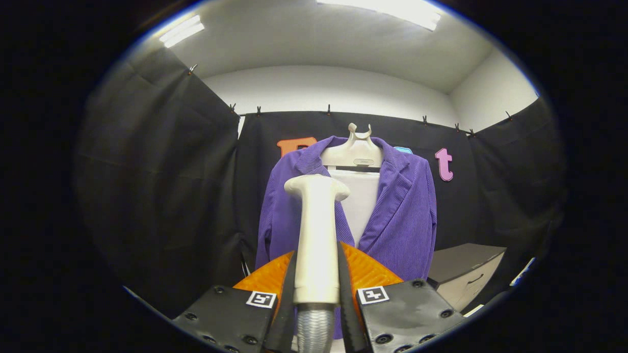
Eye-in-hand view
Query: Tell me how far into the scene the spot at pixel (373, 123) sits, measured from the camera. Use a full sentence.
Result: The z-distance from the camera to the spot at pixel (373, 123) is 1178 mm.
Query: More than 50 mm between the camera and the garment steamer at pixel (317, 231)?
Result: Yep
Query: Where along the depth axis is the white panel at pixel (362, 197), counting from the camera? Use a full sentence.
Result: The white panel at pixel (362, 197) sits 359 mm from the camera.
Query: Is the spot at pixel (381, 94) set back farther from the camera than the small square marker at pixel (372, 295)?
Result: Yep
Query: What distance separates the spot at pixel (386, 117) from the camera? Use a full sentence.
Result: The distance from the camera to the spot at pixel (386, 117) is 1197 mm.
Query: What's the spatial distance between the garment steamer at pixel (317, 231) and the small square marker at pixel (372, 295)? Use a full sentence.
Result: A string stretched from the garment steamer at pixel (317, 231) to the small square marker at pixel (372, 295) would measure 71 mm.
Query: Camera distance of the spot at pixel (377, 113)? Use a full sentence.
Result: The depth at the spot at pixel (377, 113) is 1221 mm.
Query: Where along the depth axis is the spot at pixel (346, 59), counting from the camera? Use a full sentence.
Result: The spot at pixel (346, 59) has a depth from the camera of 1845 mm.
